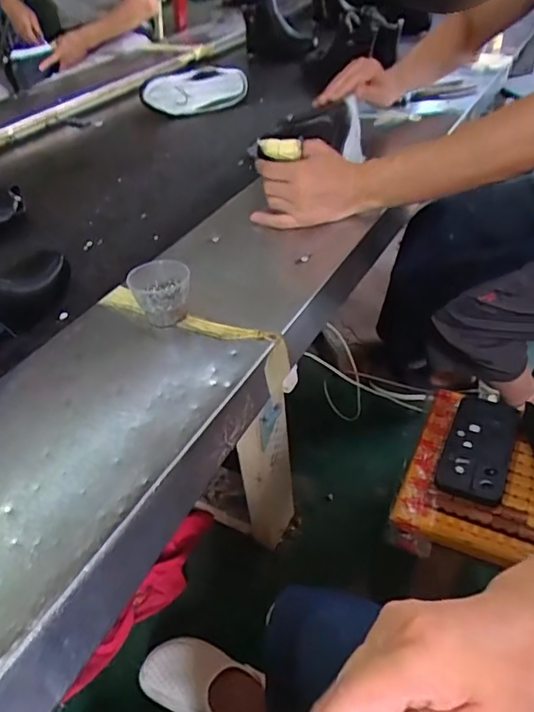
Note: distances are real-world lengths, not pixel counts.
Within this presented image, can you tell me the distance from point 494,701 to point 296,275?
0.571 metres

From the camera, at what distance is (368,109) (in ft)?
3.279

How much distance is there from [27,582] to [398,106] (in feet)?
3.672

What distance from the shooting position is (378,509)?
3.959ft

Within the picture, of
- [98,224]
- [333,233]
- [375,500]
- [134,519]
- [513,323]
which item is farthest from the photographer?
[375,500]

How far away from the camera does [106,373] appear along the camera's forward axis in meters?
0.508

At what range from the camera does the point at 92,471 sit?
1.392 feet

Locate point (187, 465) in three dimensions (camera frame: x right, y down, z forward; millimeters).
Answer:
(-65, 90, 432)

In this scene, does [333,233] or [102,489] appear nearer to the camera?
[102,489]

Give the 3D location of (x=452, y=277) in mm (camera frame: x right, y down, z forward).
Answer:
(388, -165, 1107)

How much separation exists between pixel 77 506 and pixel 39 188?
0.781 metres

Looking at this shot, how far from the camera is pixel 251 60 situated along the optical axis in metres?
1.749

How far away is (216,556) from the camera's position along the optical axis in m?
1.108

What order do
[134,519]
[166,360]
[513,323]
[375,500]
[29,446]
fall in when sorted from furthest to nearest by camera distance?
[375,500] > [513,323] > [166,360] > [29,446] > [134,519]

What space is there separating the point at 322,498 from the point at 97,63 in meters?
1.529

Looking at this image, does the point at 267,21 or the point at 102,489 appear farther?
the point at 267,21

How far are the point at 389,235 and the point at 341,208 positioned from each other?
0.086 meters

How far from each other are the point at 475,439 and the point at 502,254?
452mm

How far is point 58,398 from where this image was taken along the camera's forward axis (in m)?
0.487

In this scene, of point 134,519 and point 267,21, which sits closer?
point 134,519

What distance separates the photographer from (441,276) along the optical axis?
3.641 feet

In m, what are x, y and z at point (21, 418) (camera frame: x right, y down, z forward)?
(-0.219, 0.056, 0.472)

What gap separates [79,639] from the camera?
1.159 ft
